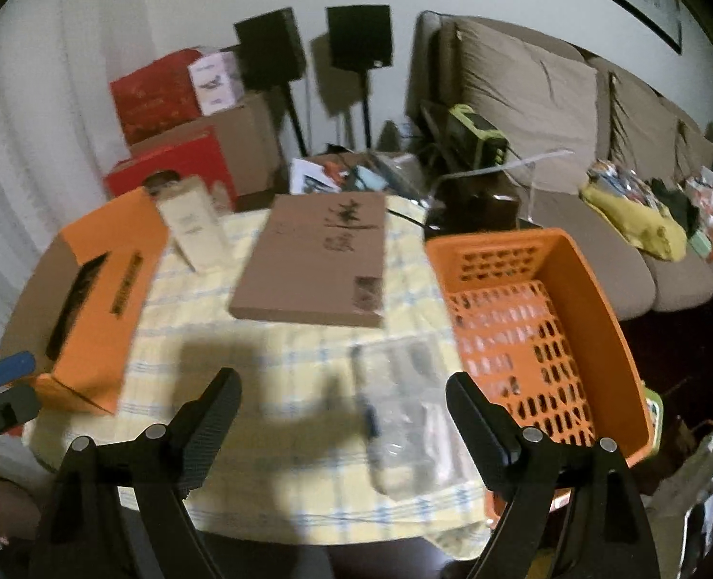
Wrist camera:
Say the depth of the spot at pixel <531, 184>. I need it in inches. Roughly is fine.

28 inches

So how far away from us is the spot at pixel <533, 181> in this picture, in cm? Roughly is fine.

71 centimetres

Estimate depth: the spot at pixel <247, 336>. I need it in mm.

271 millimetres

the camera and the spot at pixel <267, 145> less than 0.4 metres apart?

No

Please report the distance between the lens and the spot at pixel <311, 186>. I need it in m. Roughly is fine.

0.70 metres

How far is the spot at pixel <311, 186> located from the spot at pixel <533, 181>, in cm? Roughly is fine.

63 centimetres

